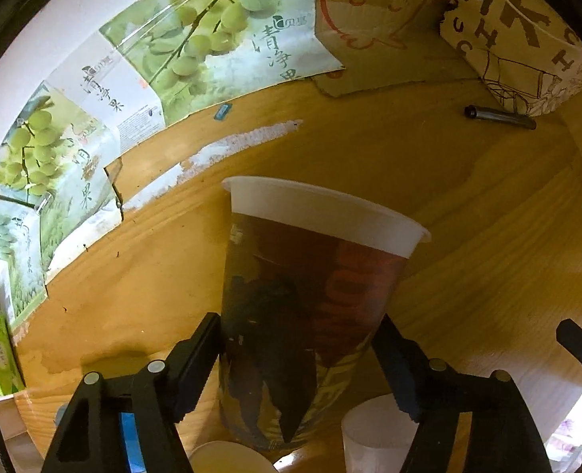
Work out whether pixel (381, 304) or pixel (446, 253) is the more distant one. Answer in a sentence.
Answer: Pixel (446, 253) is farther.
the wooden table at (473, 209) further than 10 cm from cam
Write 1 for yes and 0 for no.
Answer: 1
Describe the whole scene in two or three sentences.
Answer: A brown printed cup with a pale rim is in the middle of a wooden surface, near the black fingers of a gripper. Printed material with green grapes on it lies at the upper left, and a patterned item is at the upper right. Parts of pale objects and something blue show along the bottom edge.
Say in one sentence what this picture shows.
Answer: A dark brown printed cup with a pale rim is on a wooden surface, with black gripper fingers reaching in from the bottom of the view.
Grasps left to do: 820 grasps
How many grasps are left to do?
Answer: There are 820 grasps left to do.
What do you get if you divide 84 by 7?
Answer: 84 divided by 7 is 12.
